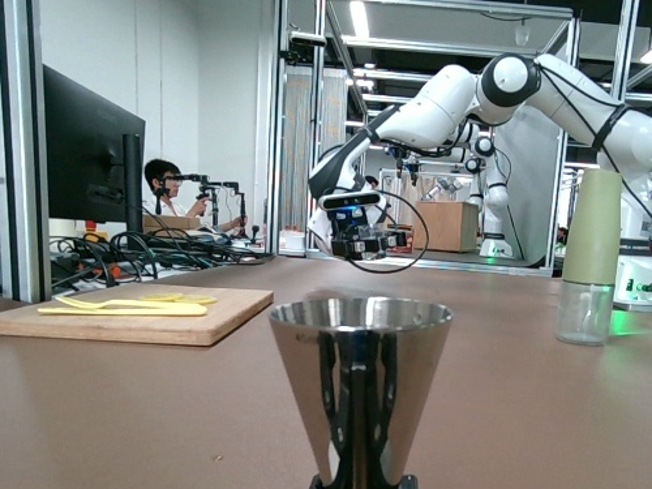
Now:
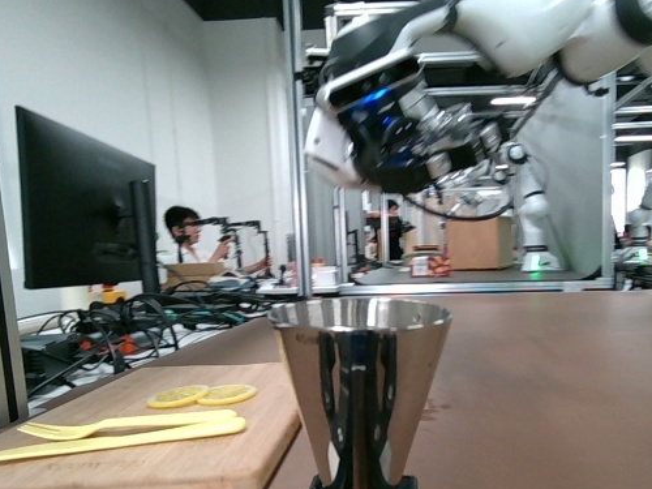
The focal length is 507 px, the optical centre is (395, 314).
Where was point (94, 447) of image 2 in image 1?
[107, 313]
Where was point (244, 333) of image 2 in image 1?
[213, 273]
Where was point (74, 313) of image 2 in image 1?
[71, 241]
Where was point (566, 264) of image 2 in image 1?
[520, 252]
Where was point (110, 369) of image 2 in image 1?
[103, 285]
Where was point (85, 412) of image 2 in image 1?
[94, 299]
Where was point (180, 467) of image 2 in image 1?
[164, 324]
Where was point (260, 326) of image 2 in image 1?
[227, 271]
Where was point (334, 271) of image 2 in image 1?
[302, 237]
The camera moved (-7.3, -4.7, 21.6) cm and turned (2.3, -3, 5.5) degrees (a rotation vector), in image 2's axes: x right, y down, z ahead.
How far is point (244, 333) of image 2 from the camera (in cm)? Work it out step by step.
In image 1: (213, 273)
Lens distortion: small
With the camera's turn undone = (213, 273) rotated by (-2.3, 3, -5.5) degrees = (241, 310)
Shift in y = 310 − 333 = -23 px
Pixels from centre = 310 − 314 = -4 px
Depth = (focal length × move down − pixels from centre × move ahead) ÷ shift = (507 × (-4.7) − (-4) × 21.6) ÷ (-23) = (-2382.9 − (-86.4)) ÷ (-23) = -2296.5 ÷ (-23) = 99.8 cm
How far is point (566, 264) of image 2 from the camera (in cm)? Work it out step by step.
In image 1: (520, 252)
Lens distortion: small
With the camera's turn undone = (520, 252) rotated by (-2.3, 3, -5.5) degrees = (542, 259)
Shift in x = 542 − 566 = -24 px
Pixels from centre = 542 − 395 = 147 px
Depth = (focal length × move right − pixels from centre × move ahead) ÷ shift = (507 × (-7.3) − 147 × 21.6) ÷ (-24) = (-3701.1 − 3175.2) ÷ (-24) = -6876.3 ÷ (-24) = 286.5 cm
